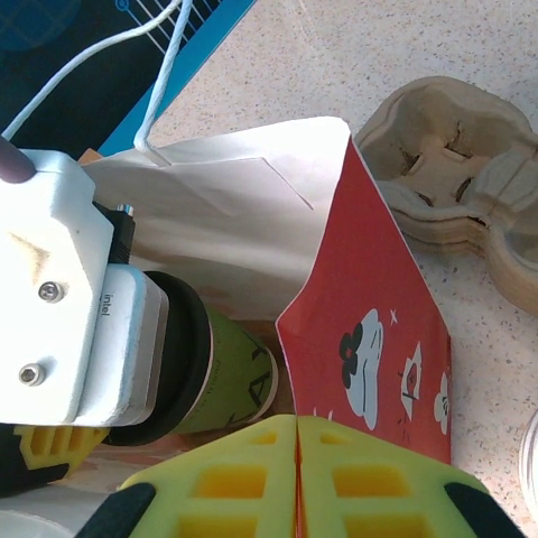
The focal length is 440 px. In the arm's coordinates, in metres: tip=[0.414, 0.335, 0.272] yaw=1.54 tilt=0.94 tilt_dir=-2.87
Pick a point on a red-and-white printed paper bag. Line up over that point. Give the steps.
Red-and-white printed paper bag: pixel (379, 325)
Spot straight below the gripper: (434, 459)
Offset right in the picture ≈ 0.008 m, after correcting for the viewing angle (in raw pixels, the point is left of the landing spot)
Offset up in the picture ≈ 0.039 m
Picture right, in the arm's axes = (cos(yaw), sin(yaw)) = (cos(1.54), sin(1.54)) = (0.031, 1.000)
Picture up, in the arm's axes = (-sin(yaw), cos(yaw)) = (-1.000, 0.031)
Move = offset right · picture right + offset up · picture up = 0.008 · (0.031, 1.000) + 0.039 · (-1.000, 0.031) = (-0.039, 0.009) m
Target = tip + move = (0.414, 0.335) + (-0.039, 0.009) = (0.375, 0.344) m
Distance to move = √((-0.039)² + 0.009²) = 0.040 m
Lined up already (within 0.02 m)? 0.040 ≥ 0.02, so no
